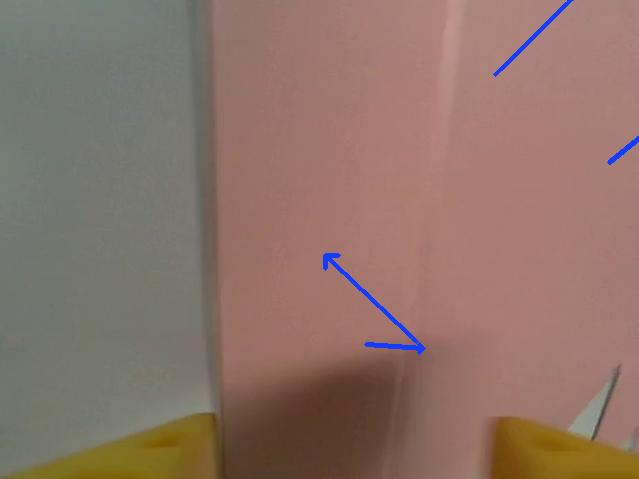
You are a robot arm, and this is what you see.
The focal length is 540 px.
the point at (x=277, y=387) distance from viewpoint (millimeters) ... 88
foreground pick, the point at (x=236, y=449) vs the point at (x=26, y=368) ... point at (x=236, y=449)
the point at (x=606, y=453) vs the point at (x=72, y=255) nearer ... point at (x=606, y=453)
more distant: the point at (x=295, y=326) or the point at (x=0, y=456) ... point at (x=0, y=456)
